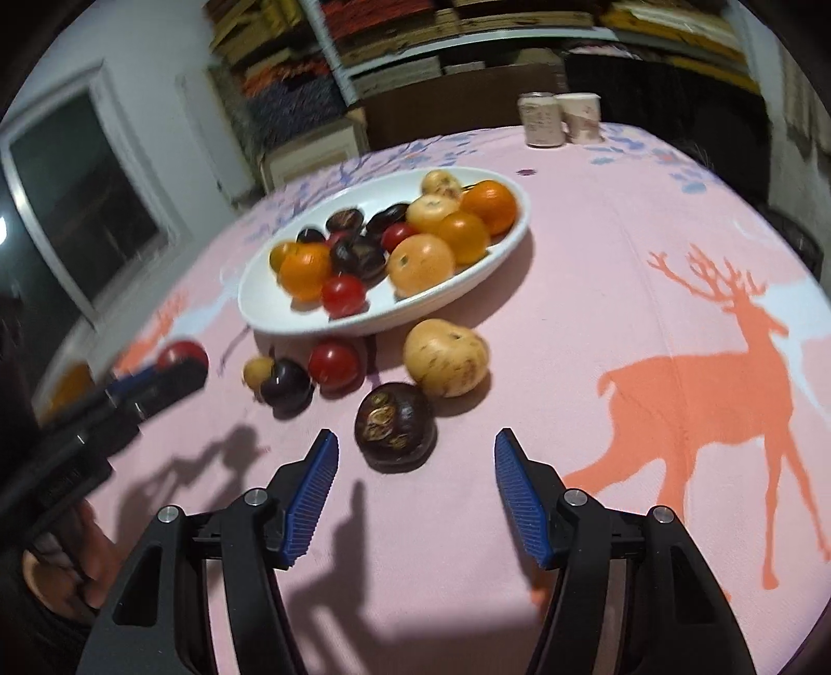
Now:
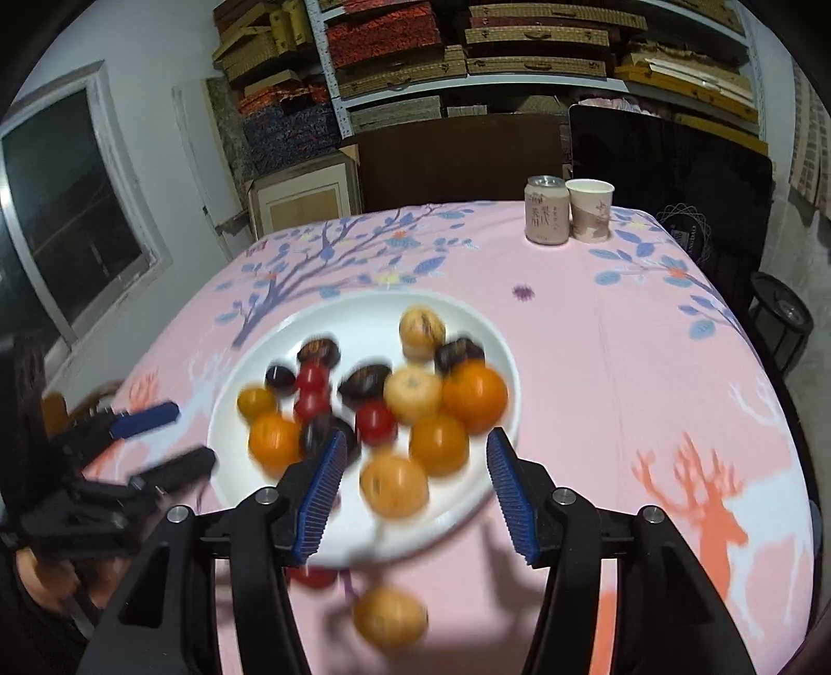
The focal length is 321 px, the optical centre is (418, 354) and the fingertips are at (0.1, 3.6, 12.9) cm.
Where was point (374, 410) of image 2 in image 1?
[398, 228]
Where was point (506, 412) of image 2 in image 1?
[518, 222]
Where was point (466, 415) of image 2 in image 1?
[482, 212]
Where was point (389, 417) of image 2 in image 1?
[412, 230]
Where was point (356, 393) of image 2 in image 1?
[381, 219]
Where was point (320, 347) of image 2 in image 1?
[346, 214]
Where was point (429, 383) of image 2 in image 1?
[448, 204]
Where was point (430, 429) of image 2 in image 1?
[450, 221]
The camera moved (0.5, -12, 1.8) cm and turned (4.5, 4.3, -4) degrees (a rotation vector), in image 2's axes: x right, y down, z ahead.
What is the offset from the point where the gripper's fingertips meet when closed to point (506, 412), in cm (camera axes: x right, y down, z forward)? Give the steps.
Match in image 1: (518, 222)
Lens distortion: too large to triangulate
Depth ≈ 20.4 cm
Right of the camera ≈ 5.9 cm
Down from the camera ≈ 3.8 cm
Offset = (right, down, depth) − fingertips = (5.9, 3.8, 20.4) − (0.1, 3.6, 12.9) = (5.8, 0.2, 7.5) cm
Would closing now pinch that exact spot? no
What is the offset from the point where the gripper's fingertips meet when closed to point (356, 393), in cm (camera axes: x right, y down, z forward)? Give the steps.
Match in image 1: (381, 219)
Lens distortion: small
Without the rotation = (381, 219) rotated by (-4.5, -4.3, 4) degrees = (366, 244)
Disparity in y = 244 − 393 = -149 px
Pixels from centre = 244 − 354 = -110 px
Depth = (focal length × move down − pixels from centre × move ahead) / disparity = (321 × (-12) − (-110) × 1.8) / (-149) = (-3852 − (-198)) / (-149) = -3654 / (-149) = 24.5 cm
Right of the camera = (x − centre x) × depth / focal length = (356 − 418) × 24.5 / 321 = -4.7 cm
Down from the camera = (y − centre y) × depth / focal length = (393 − 354) × 24.5 / 321 = 3.0 cm
Offset = (right, down, depth) − fingertips = (-4.7, 3.0, 24.5) − (0.1, 3.6, 12.9) = (-4.8, -0.6, 11.6) cm
Would closing now pinch that exact spot? no
